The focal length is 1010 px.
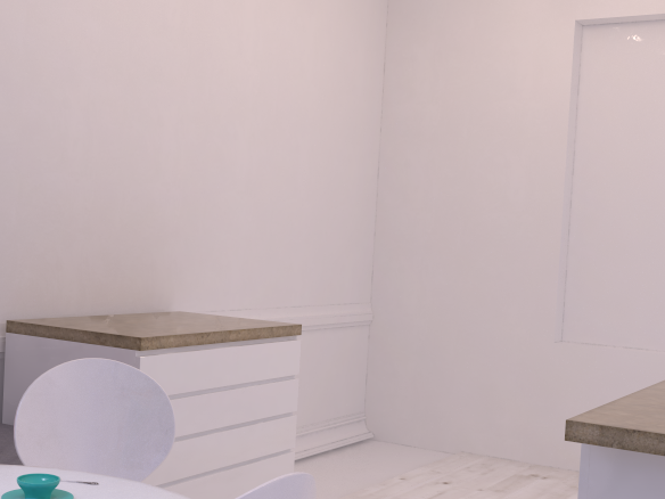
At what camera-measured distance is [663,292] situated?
5579 millimetres

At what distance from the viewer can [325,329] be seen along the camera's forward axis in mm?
5817

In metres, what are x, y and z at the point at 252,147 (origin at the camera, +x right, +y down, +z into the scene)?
(-0.40, -0.51, 5.08)

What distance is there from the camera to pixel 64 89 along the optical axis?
393 centimetres

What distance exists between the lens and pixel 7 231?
12.1 feet

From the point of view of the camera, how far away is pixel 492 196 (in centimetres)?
592

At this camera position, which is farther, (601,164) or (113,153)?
(601,164)

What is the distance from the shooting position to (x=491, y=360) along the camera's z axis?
5899 mm

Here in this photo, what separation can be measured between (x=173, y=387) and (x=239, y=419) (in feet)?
1.48

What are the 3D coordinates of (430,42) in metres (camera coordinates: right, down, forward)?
(0.58, -1.23, 6.13)

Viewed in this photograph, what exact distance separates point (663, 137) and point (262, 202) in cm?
220

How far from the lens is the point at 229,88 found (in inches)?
192

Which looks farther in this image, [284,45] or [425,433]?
[425,433]

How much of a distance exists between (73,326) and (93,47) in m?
1.20

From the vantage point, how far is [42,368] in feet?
11.7

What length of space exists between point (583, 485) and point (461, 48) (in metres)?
4.10

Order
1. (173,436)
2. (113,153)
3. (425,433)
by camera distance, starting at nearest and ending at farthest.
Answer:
(173,436), (113,153), (425,433)

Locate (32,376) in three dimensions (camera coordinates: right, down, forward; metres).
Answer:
(-1.09, 0.46, 3.59)

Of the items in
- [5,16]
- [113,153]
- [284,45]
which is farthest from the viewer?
[284,45]

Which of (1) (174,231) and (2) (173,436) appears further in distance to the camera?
(1) (174,231)

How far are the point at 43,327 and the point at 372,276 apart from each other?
3017 mm

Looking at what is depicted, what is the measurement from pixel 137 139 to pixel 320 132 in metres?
1.56

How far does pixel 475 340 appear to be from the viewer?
5.95 m
